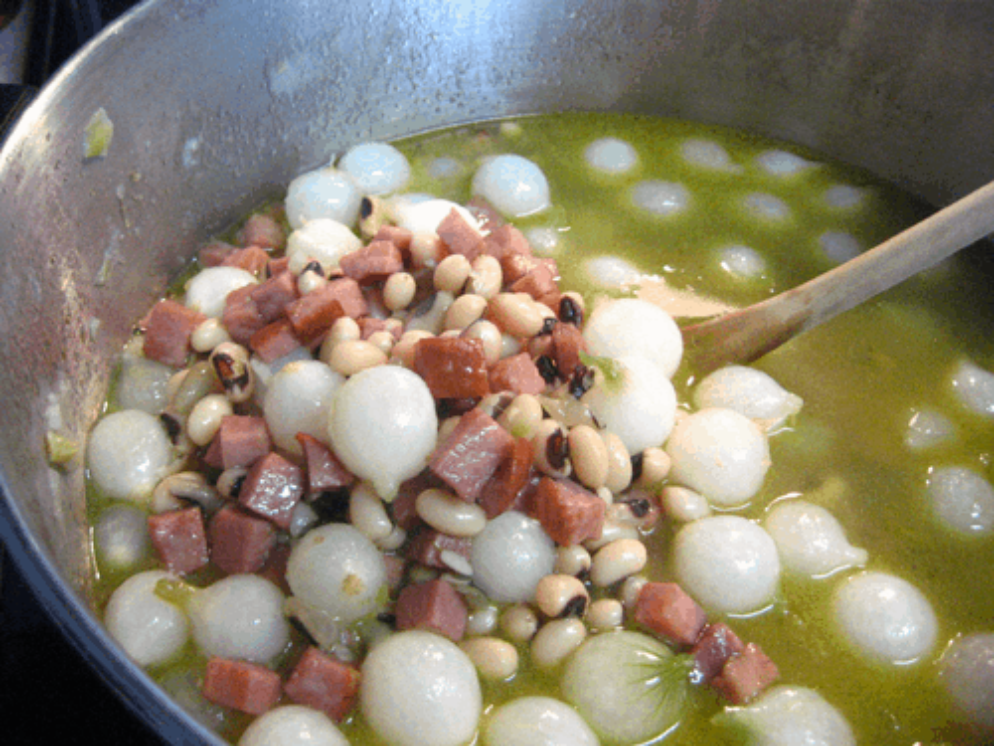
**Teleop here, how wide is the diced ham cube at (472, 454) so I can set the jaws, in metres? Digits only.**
0.013

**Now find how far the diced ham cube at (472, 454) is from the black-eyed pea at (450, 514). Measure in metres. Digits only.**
0.010

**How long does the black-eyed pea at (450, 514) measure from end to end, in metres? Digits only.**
0.012

